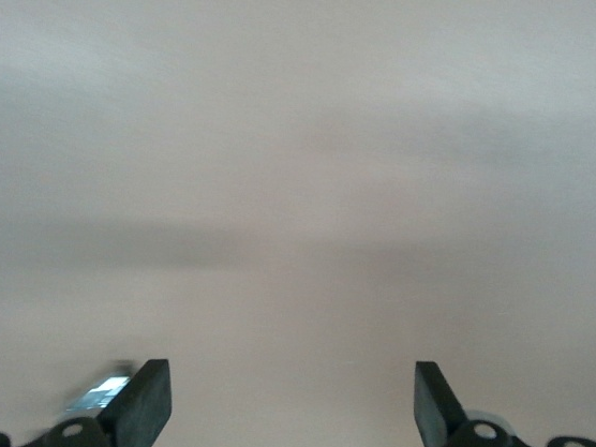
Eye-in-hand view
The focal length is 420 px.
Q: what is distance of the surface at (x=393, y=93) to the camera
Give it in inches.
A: 11.0 inches.
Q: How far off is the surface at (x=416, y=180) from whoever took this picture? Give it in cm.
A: 29.8 centimeters.
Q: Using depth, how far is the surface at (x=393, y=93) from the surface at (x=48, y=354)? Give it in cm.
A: 31.7 centimeters.
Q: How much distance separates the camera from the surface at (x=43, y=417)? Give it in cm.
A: 33.4 centimeters.
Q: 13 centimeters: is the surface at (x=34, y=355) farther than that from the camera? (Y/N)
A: Y.
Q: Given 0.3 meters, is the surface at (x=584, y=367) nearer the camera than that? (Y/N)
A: N.
